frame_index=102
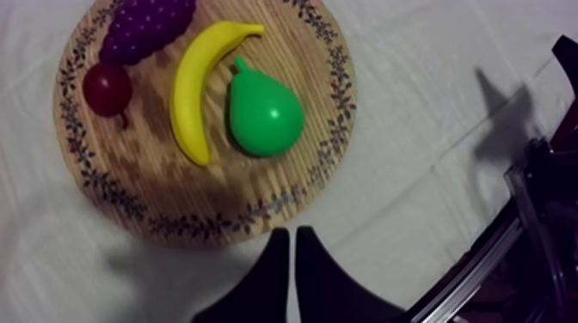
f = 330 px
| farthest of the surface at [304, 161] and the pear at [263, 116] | the surface at [304, 161] |
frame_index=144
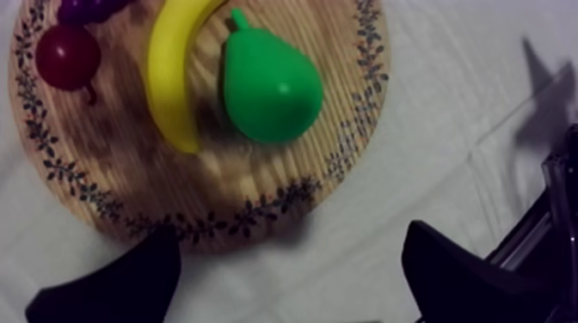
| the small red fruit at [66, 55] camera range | 18.5cm |
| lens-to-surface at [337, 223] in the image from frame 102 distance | 34.8cm |
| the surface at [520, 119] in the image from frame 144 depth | 31.0cm |
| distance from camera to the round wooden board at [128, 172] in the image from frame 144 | 24.1cm |
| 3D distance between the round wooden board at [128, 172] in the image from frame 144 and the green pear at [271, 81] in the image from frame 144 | 13.6cm |
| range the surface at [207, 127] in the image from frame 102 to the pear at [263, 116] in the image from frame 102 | 7.6cm |
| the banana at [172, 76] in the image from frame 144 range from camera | 20.7cm |
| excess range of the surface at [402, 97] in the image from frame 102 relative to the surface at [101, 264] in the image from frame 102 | 7.4cm |
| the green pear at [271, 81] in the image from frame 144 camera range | 19.7cm |
